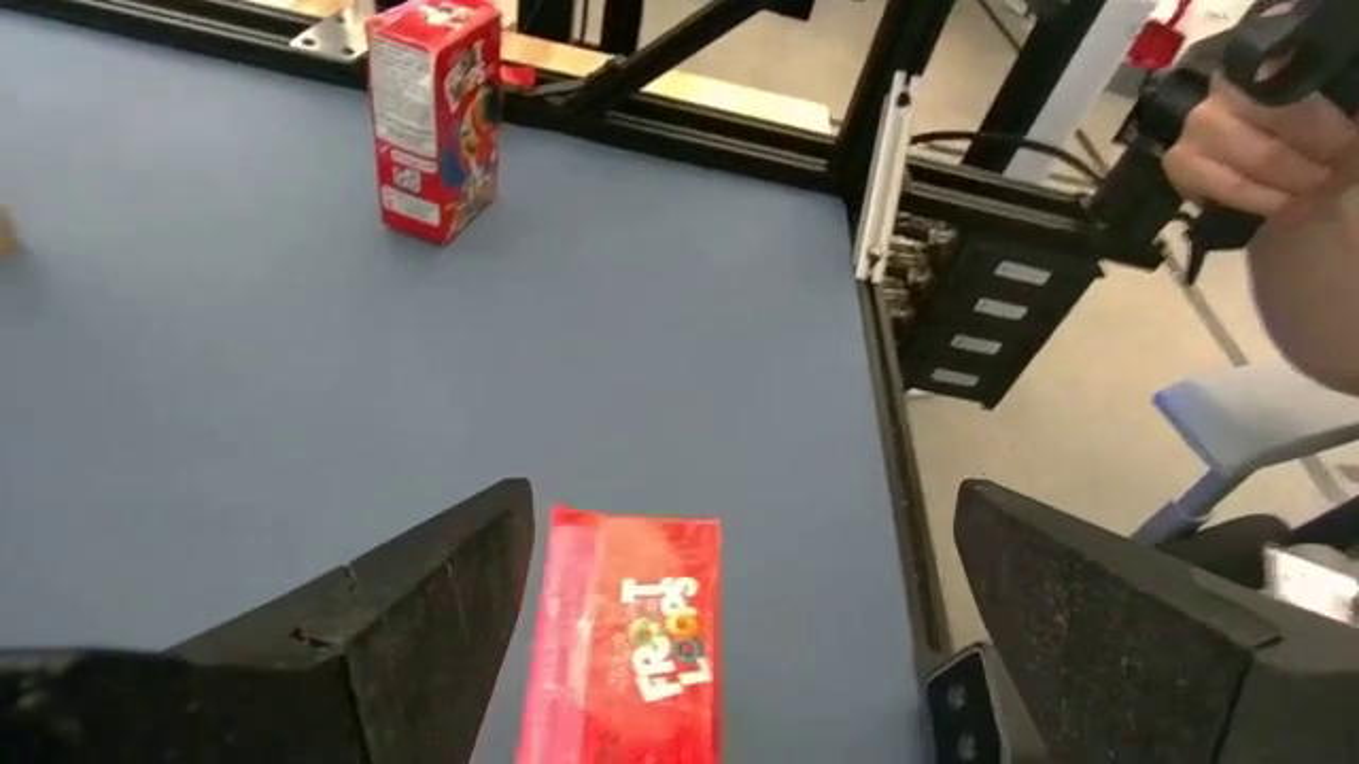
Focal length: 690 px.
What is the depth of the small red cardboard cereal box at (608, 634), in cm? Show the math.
True size ≈ 4.0 cm
Edge pixels: (535, 634), (717, 636)
Size in pixels = √((717 - 535)² + (636 - 634)²) = 182 px
Depth = focal length · true size / size in pixels = 690 · 4.0 / 182 = 15.2 cm
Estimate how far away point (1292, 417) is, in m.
0.626
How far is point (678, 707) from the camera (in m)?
0.141
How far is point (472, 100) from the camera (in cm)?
39.2
